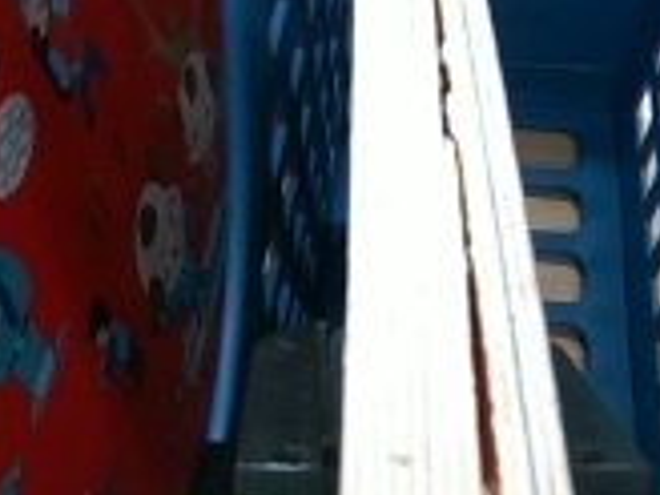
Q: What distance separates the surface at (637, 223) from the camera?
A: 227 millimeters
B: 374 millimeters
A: A
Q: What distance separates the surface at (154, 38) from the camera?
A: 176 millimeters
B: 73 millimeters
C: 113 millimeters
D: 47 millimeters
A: A
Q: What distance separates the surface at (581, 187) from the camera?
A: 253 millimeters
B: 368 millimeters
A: A
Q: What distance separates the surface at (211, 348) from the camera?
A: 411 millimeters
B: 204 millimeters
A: B
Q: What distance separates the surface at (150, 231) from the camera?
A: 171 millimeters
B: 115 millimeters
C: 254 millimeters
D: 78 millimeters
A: A
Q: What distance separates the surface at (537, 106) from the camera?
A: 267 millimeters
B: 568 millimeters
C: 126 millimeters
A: A
